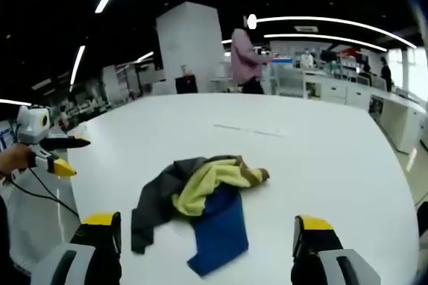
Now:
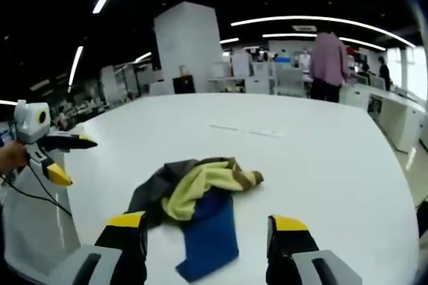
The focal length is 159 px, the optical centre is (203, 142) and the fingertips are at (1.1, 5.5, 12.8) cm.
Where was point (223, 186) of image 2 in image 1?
[232, 182]
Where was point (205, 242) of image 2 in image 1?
[215, 236]
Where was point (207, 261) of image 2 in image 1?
[218, 255]
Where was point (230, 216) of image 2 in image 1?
[239, 212]
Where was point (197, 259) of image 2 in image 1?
[207, 253]
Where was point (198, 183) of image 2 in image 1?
[208, 180]
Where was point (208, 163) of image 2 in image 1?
[217, 161]
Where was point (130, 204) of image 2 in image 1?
[139, 201]
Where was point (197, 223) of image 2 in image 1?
[207, 218]
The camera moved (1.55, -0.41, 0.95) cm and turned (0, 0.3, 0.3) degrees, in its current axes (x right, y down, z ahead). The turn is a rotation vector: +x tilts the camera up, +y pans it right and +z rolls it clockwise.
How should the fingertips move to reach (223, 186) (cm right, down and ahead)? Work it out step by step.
Match in image 1: (232, 182)
Lens distortion: small
With the camera's turn undone = (232, 182) rotated by (0, -0.3, -0.3) degrees = (231, 182)
Shift in x = 231 − 223 = 8 px, too small to triangulate
Depth ≈ 26.2 cm
Right of the camera ≈ 3.4 cm
Down from the camera ≈ 7.5 cm
From the fingertips = (right, down, depth) − fingertips = (3.4, 7.5, 26.2) − (1.1, 5.5, 12.8) = (2.3, 2.0, 13.4) cm
Between the fingers? no
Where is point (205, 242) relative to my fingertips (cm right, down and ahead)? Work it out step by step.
Match in image 1: (215, 236)
Lens distortion: too large to triangulate
Depth ≈ 20.1 cm
Right of the camera ≈ 0.3 cm
Down from the camera ≈ 14.7 cm
From the fingertips = (right, down, depth) − fingertips = (0.3, 14.7, 20.1) − (1.1, 5.5, 12.8) = (-0.8, 9.2, 7.3) cm
Between the fingers? no
